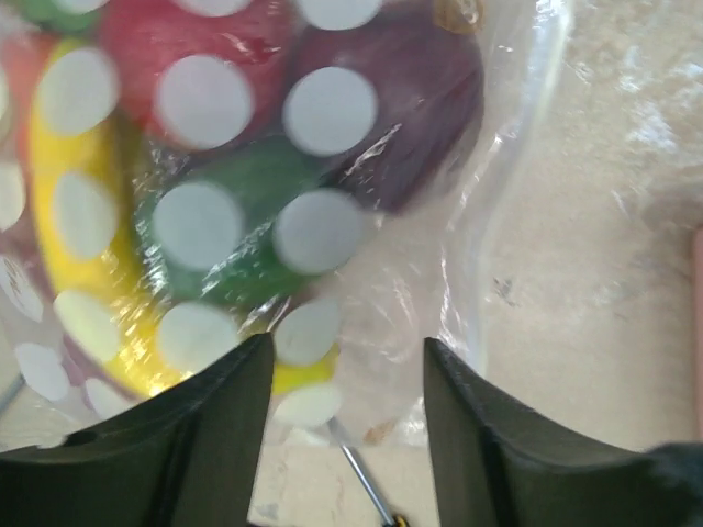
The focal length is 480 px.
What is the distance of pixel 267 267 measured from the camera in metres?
0.171

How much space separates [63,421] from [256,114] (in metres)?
0.280

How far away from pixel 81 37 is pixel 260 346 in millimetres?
116

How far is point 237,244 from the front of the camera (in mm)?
166

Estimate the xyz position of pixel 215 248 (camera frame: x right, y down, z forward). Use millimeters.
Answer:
(-47, -5, 165)

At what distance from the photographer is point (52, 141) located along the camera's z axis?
6.34 inches

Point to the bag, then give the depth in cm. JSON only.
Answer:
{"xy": [229, 209], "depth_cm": 16.2}

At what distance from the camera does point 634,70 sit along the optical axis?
22.1 cm

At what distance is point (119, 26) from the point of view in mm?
153

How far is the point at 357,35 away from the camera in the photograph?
15.9 centimetres

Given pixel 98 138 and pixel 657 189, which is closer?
pixel 98 138

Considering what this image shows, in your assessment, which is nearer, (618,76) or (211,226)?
(211,226)

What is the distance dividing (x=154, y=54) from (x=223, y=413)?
0.388ft

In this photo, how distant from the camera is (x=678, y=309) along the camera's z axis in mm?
262

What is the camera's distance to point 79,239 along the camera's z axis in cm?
16.7

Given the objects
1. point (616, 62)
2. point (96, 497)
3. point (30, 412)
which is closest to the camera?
point (96, 497)

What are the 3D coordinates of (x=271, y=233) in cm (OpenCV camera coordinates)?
(-2.8, -1.0, 16.7)

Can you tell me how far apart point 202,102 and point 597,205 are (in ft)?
0.659
